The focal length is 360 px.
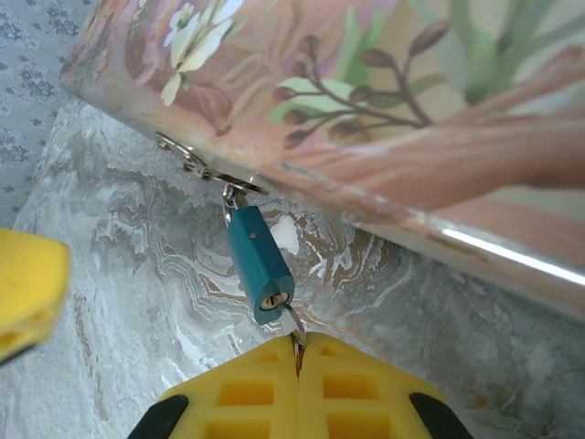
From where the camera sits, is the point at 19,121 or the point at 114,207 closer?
the point at 114,207

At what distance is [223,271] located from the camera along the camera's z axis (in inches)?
7.27

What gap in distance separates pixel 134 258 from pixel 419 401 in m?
0.23

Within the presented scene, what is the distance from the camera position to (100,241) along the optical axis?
11.70 inches

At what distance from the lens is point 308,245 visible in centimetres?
15.4

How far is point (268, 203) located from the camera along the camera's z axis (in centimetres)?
17.7

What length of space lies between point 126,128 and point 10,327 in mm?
279

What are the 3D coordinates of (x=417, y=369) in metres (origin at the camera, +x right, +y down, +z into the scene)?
(0.039, 0.047, 0.111)

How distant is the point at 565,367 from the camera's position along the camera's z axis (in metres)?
0.09

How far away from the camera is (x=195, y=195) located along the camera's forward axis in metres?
0.22

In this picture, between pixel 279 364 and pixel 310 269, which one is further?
pixel 310 269

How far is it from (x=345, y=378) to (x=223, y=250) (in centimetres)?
12.8

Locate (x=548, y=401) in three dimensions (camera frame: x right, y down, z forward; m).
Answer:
(0.065, 0.046, 0.089)

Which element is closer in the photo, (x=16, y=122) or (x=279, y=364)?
(x=279, y=364)

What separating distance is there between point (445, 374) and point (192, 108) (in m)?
0.11

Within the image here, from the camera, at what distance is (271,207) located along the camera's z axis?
0.18 meters

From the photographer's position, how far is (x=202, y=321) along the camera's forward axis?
18.3 centimetres
